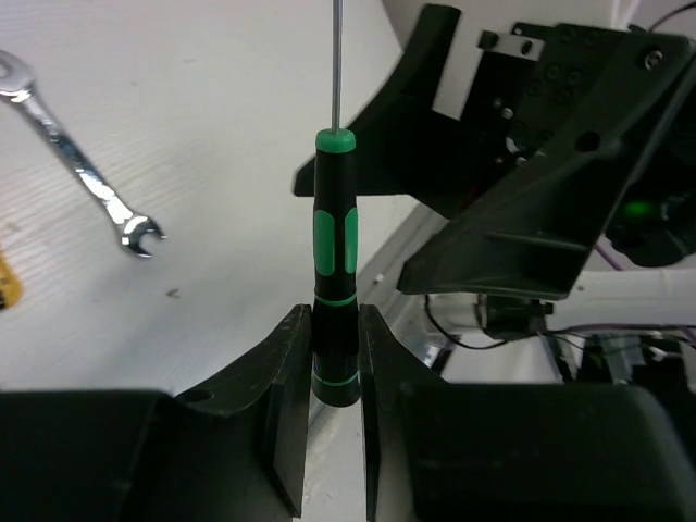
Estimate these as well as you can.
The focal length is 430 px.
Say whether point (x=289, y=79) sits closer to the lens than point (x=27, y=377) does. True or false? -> false
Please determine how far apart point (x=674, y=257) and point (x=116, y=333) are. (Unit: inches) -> 13.0 inches
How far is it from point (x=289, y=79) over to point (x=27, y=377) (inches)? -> 14.3 inches
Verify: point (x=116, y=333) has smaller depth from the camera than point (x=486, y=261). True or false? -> false
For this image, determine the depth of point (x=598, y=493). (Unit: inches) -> 1.1 inches
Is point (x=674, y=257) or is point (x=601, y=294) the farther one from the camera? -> point (x=601, y=294)
